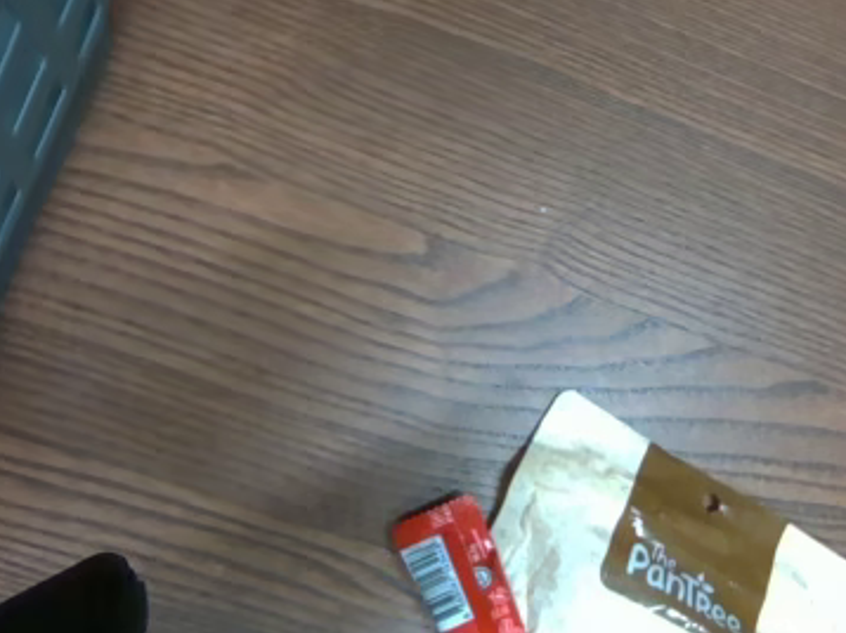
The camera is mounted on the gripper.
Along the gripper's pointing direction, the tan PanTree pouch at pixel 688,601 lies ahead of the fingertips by 143 millimeters.
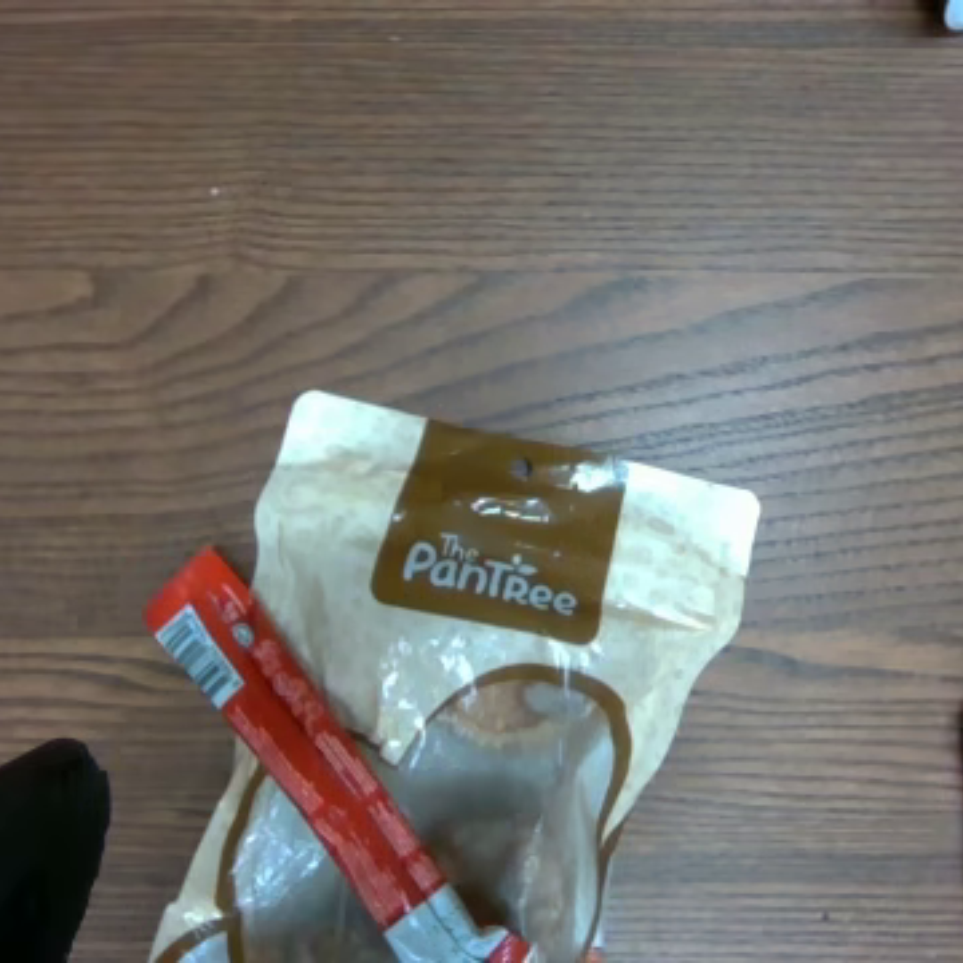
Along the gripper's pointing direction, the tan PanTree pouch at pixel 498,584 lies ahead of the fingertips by 150 millimeters.
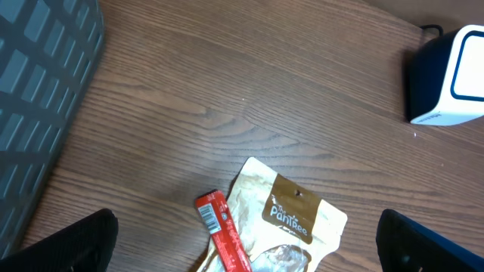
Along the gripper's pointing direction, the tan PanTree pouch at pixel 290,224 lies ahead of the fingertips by 144 millimeters.
